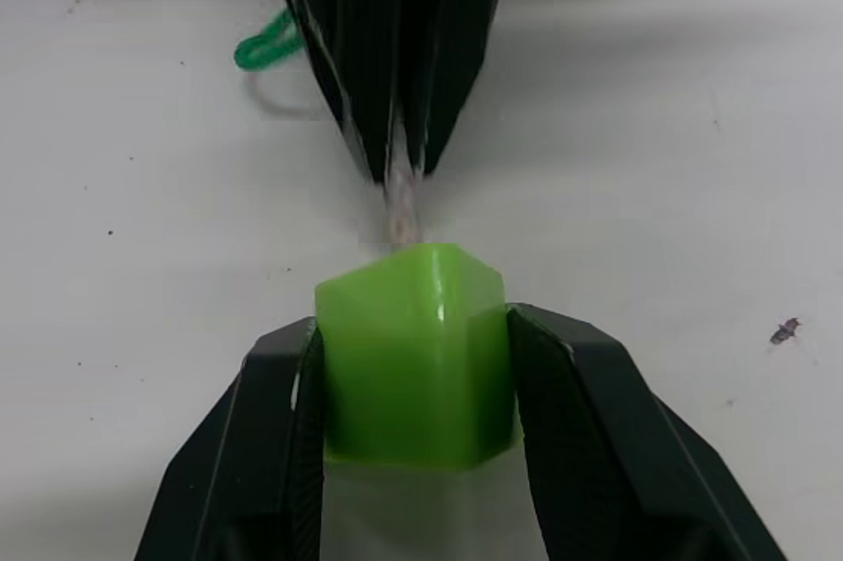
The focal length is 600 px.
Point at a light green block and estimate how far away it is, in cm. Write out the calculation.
Position in the image: (410, 353)
Endpoints: (407, 248), (423, 469)
Apparent size = √((423 − 407)² + (469 − 248)²) = 222 px
Physical size ≈ 3.0 cm
Distance = focal length × physical size ÷ apparent size = 600 × 3.0 ÷ 222 = 8.1 cm
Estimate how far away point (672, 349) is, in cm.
10.2
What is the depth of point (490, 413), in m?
0.082
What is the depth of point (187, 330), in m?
0.102
